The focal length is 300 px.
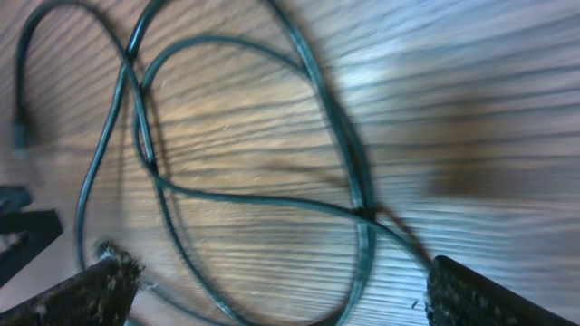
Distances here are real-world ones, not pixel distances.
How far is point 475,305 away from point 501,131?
0.217ft

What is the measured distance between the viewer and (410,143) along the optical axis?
0.12 metres

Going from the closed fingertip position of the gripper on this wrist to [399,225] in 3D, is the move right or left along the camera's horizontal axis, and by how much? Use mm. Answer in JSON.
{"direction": "right", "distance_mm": 50}

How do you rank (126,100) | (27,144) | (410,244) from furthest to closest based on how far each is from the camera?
1. (27,144)
2. (126,100)
3. (410,244)

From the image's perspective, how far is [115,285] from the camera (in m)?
0.08

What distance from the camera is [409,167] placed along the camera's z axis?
0.12m

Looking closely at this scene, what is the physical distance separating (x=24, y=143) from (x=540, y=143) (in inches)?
12.92

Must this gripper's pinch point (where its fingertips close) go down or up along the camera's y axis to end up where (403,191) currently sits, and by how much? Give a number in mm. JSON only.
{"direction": "up", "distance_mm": 22}

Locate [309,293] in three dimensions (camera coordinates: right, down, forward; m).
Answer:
(0.012, 0.072, 0.160)

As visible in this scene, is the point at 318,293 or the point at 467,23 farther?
the point at 318,293

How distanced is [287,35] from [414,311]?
14.1cm

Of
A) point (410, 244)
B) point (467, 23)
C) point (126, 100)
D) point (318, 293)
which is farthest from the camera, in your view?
point (126, 100)

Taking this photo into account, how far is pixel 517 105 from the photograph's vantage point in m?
0.10

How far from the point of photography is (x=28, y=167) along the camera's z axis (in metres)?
0.25

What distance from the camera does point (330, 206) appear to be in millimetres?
142

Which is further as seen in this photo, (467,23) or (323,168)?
(323,168)

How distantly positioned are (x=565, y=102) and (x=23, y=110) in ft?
1.08

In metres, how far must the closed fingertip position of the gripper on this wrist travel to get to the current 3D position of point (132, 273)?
0.05

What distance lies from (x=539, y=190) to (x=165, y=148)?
0.18 m

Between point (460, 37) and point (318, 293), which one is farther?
point (318, 293)

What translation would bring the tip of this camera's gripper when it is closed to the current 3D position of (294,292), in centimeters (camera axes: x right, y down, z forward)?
(0.4, 3.8, 6.9)

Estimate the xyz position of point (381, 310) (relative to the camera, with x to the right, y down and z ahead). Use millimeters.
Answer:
(47, 74, 145)

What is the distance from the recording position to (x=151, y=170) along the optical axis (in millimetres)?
184

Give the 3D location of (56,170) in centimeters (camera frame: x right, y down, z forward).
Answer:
(-18.3, 0.7, 23.1)

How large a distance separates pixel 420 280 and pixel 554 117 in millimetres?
83

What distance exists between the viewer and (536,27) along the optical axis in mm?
97

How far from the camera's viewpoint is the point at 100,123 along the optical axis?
19.6cm
